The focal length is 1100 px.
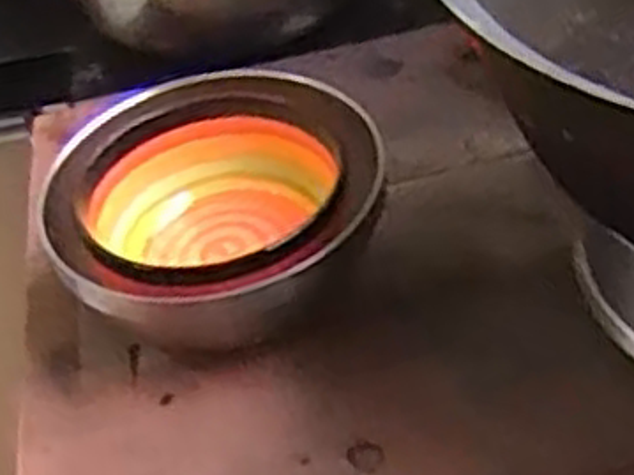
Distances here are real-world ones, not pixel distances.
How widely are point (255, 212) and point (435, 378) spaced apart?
0.480 ft

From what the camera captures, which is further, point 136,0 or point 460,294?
point 136,0

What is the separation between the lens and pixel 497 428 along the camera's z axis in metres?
0.533

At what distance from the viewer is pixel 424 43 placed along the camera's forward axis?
0.778 meters

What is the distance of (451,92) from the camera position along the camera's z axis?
736 mm

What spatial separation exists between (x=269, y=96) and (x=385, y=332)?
153 mm

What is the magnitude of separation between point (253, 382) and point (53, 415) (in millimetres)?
100

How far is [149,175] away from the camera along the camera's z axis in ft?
2.083

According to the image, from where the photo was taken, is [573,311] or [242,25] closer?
[573,311]

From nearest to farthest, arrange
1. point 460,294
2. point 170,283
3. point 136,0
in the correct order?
point 170,283, point 460,294, point 136,0

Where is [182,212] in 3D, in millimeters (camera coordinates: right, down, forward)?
(-77, -15, 642)

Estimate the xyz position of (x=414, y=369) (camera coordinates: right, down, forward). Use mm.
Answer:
(49, 67, 563)

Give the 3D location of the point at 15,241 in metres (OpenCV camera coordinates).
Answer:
(-0.275, 0.002, 1.041)

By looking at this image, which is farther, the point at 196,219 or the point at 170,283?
the point at 196,219

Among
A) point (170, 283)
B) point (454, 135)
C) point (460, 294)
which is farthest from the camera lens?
point (454, 135)

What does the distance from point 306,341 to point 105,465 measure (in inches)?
4.50

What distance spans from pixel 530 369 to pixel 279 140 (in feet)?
0.642

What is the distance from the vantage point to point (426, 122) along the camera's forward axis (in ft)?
2.374

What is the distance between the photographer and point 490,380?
0.555 m

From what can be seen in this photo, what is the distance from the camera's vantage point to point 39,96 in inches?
35.49

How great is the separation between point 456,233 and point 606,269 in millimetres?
98

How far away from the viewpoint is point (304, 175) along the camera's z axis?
636mm

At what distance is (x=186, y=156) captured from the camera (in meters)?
0.637
